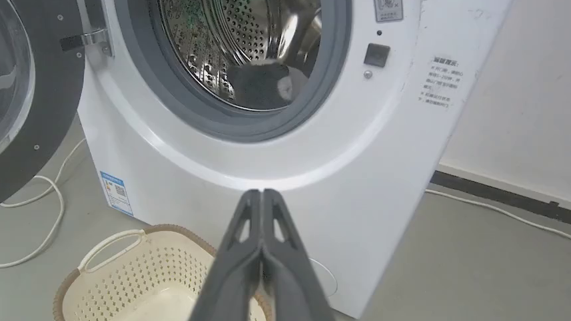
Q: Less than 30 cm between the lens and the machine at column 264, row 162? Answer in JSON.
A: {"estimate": false}
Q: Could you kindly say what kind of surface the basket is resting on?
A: A plain grey floor
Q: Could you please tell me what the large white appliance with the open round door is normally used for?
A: Washing clothes
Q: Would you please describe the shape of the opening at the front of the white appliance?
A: The opening is round.
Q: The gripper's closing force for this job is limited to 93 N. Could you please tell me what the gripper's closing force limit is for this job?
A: The gripper's closing force limit is 93 N.
